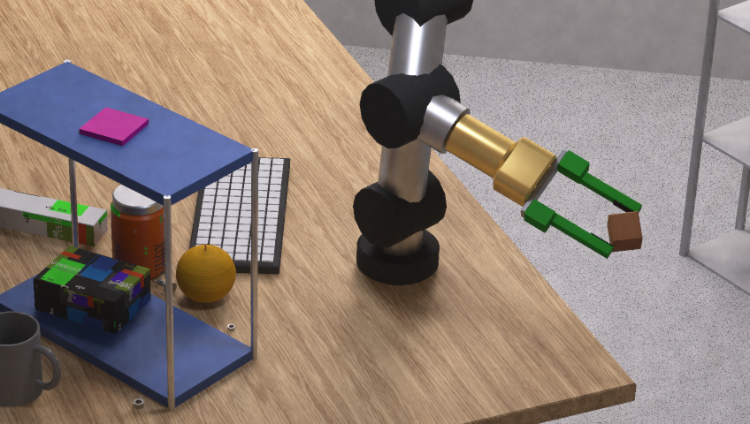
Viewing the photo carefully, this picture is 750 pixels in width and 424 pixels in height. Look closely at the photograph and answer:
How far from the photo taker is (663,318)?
449.0cm

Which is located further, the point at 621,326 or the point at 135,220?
the point at 621,326

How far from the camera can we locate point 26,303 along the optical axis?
309.6 cm

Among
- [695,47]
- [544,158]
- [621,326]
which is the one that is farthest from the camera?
[695,47]

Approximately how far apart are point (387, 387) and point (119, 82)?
35.91 inches

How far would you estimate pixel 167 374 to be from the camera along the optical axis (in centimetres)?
289.6

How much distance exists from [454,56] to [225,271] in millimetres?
2372

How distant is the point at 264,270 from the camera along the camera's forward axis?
10.493 feet

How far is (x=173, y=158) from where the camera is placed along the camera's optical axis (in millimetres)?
2837

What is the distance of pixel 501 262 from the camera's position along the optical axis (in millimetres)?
3246

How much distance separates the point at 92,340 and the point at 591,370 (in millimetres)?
662

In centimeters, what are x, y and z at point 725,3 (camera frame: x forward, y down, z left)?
(524.4, -48.0, -80.4)

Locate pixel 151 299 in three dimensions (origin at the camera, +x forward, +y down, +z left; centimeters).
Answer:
(311.4, 11.9, 30.4)

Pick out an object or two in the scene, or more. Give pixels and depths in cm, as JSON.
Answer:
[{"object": "mug", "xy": [23, 360], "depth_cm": 289.2}, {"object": "block", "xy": [624, 231], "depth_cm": 285.0}]

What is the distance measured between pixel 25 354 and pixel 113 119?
31.8 cm

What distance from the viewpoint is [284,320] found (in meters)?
3.107

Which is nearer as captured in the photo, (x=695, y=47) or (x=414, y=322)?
(x=414, y=322)

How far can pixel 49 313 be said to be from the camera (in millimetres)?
3074
